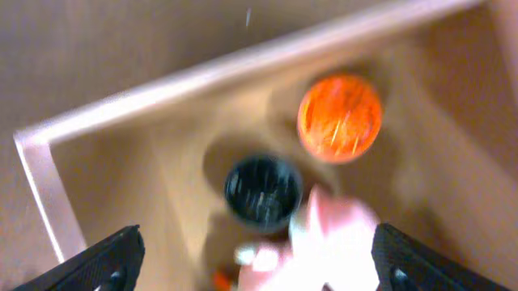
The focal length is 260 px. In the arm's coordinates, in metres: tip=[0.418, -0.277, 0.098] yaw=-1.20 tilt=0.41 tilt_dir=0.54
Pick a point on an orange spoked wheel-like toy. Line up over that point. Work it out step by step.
Orange spoked wheel-like toy: at (338, 122)
Spot straight below the gripper: (266, 190)
Error right in the image ≈ 0.046 m
Error up in the image ≈ 0.046 m
Image right, in the arm's axes = (cos(yaw), sin(yaw)) = (cos(-1.20), sin(-1.20)) = (0.362, -0.932)
Image up, in the arm's axes = (-sin(yaw), cos(yaw)) = (0.932, 0.362)
Move = error right × image right + error up × image up = 0.046 × (0.362, -0.932) + 0.046 × (0.932, 0.362) = (0.060, -0.026) m
New position = tip + move = (0.418, -0.277) + (0.060, -0.026) = (0.478, -0.303) m
Distance to move = √(0.060² + (-0.026)²) = 0.065 m
Lined up before the move (within 0.02 m)? 0.065 ≥ 0.02, so no
